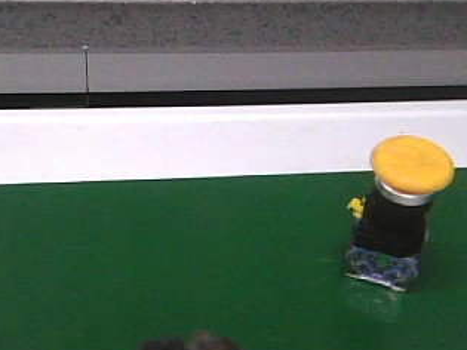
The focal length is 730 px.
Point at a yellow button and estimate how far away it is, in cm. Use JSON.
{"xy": [409, 163], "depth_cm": 34.5}
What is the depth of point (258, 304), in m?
0.366
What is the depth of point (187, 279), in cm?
37.6
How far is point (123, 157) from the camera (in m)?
0.550
